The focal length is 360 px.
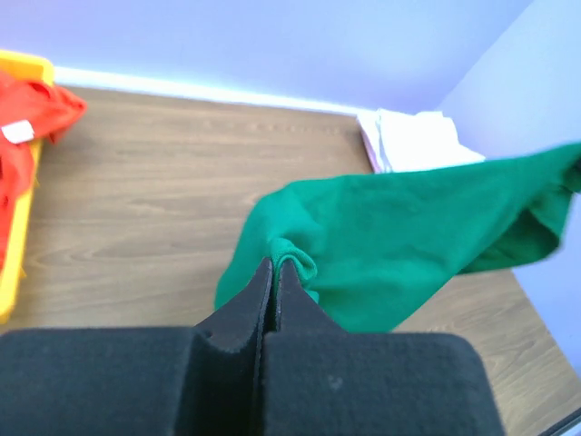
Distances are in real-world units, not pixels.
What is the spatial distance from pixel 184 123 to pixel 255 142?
5.07 inches

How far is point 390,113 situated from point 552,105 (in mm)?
327

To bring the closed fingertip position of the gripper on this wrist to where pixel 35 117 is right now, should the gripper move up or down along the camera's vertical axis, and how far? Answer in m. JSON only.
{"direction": "up", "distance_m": 0.138}

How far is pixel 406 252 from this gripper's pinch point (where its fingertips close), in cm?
10.6

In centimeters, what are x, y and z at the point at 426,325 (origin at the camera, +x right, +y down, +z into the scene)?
(22.1, 17.1, 58.6)

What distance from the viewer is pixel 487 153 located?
840mm

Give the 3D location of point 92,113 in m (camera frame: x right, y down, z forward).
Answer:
(-0.314, -0.169, 0.550)

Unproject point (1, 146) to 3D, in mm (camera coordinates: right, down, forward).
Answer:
(-324, -84, 390)

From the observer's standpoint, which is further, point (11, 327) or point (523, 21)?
point (523, 21)

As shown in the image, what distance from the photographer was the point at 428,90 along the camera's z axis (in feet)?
2.90

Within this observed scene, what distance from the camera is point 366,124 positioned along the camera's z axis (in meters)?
0.74

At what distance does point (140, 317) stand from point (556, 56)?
2.907ft

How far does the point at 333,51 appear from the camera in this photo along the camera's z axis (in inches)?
27.69

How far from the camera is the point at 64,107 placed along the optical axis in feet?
1.39

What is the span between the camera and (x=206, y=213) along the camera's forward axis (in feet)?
1.75

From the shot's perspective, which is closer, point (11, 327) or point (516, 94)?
point (11, 327)

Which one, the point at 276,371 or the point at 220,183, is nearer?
the point at 276,371

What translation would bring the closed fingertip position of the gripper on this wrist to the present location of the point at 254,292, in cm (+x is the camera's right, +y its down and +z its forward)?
(-0.5, 0.2, -4.4)

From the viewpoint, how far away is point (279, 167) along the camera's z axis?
65.0 cm

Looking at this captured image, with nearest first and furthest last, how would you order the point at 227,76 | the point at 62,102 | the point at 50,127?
the point at 50,127 → the point at 62,102 → the point at 227,76

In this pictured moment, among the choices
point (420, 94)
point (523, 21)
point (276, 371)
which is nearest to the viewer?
point (276, 371)

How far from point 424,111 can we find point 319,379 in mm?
1037

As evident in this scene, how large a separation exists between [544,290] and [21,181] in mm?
904

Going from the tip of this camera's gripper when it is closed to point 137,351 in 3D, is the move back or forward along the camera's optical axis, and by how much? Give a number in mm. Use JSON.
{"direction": "back", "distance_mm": 117}

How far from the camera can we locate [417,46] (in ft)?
2.48

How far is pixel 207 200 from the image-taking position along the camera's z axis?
0.55m

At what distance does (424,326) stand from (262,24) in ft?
1.91
